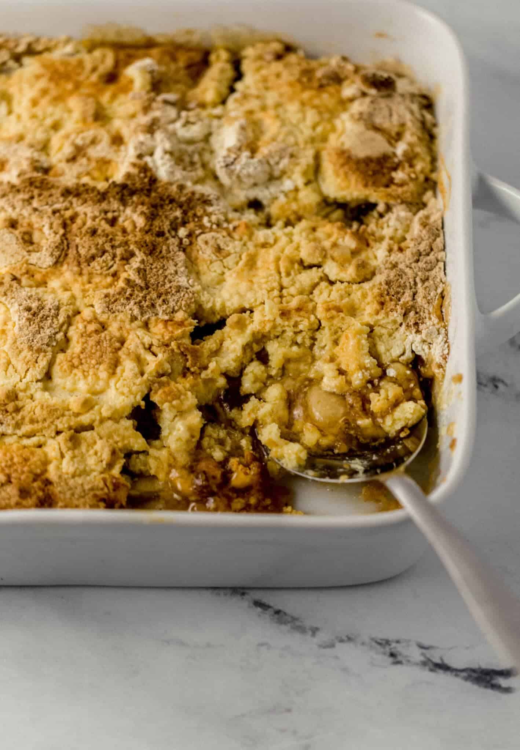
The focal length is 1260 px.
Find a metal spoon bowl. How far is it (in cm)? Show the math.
Position in the image: (364, 459)
Endpoints: (291, 472), (423, 444)
Size in the image = √((423 - 291)² + (472 - 444)²) = 135 px
True size ≈ 6.2 cm
Distance from the camera = focal length · true size / size in the image = 1260 · 6.2 / 135 = 57.9 cm
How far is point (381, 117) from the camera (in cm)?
66.6
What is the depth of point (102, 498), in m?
0.551
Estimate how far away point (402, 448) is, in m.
0.577
